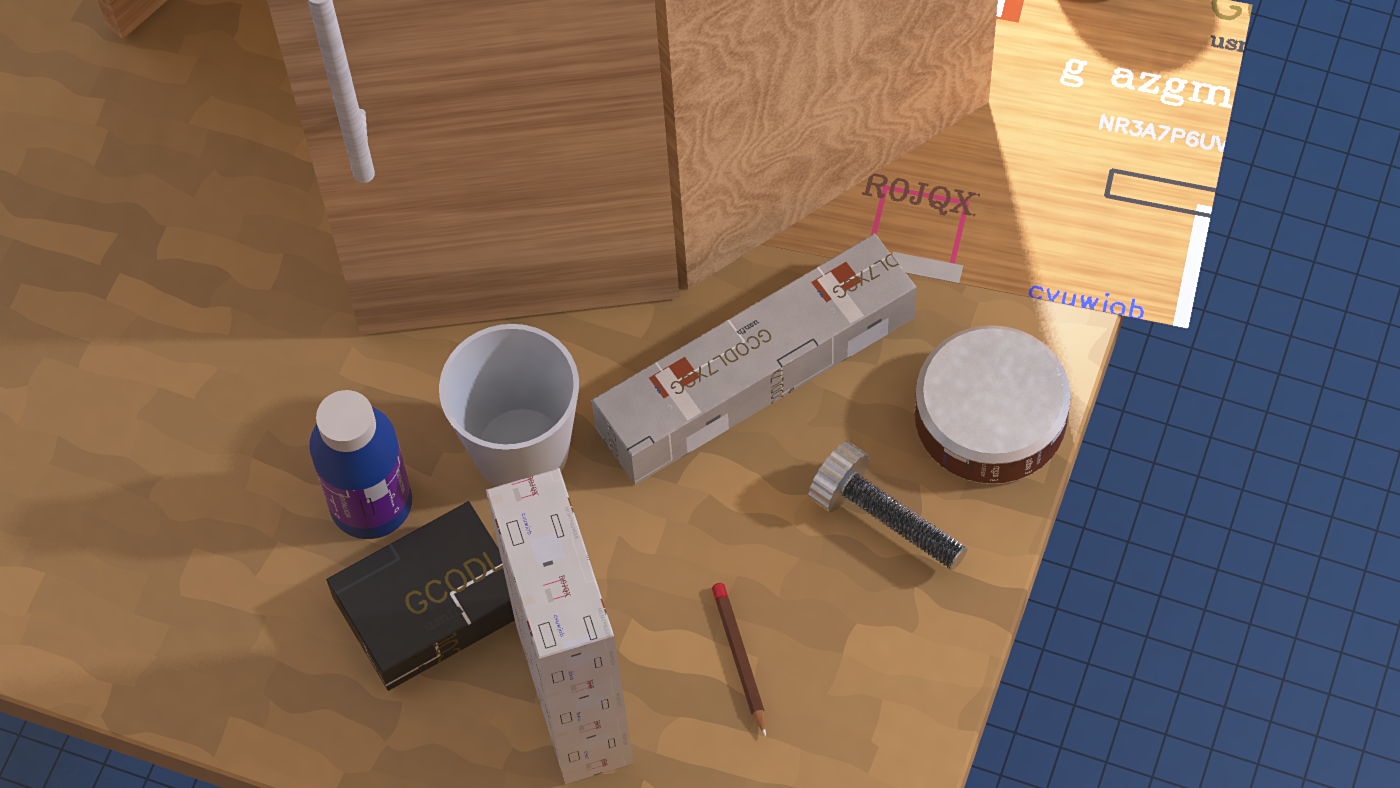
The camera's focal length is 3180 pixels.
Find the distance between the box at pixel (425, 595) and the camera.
1.71 m
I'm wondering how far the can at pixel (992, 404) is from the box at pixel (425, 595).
0.33 m
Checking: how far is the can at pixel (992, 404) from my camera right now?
1.74 m
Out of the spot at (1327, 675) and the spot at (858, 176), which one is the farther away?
the spot at (1327, 675)
